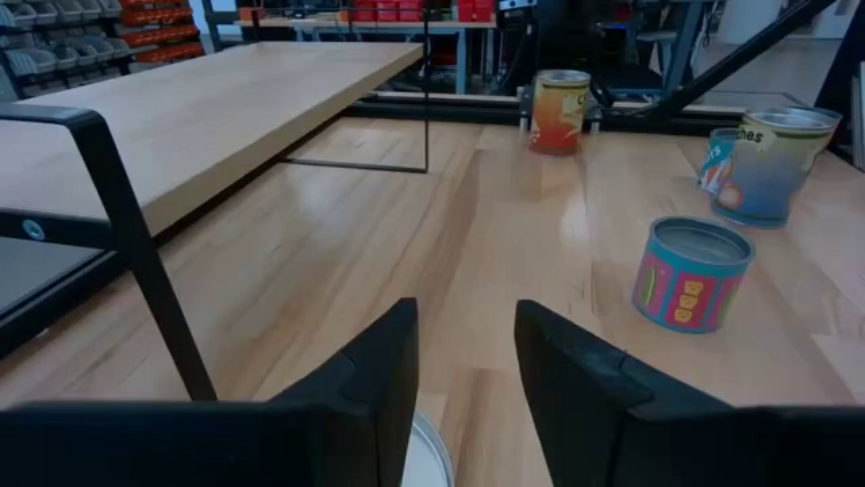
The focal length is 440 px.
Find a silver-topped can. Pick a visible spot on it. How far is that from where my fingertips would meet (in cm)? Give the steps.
Where the fingertips would meet: pixel (475, 324), depth ≈ 11.0 cm
Silver-topped can: pixel (785, 134), depth ≈ 37.8 cm
Forward = object depth - fingertip depth = 37.8 - 11.0 = 26.8 cm
Right of the fingertips ≈ 29.6 cm
Down from the fingertips ≈ -11.7 cm
Distance = sqrt(forward^2 + right^2 + down^2) = sqrt(26.8^2 + 29.6^2 + (-11.7)^2) = 41.6 cm
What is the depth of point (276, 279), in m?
0.358
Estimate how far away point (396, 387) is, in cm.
7.2
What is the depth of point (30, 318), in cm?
30.4
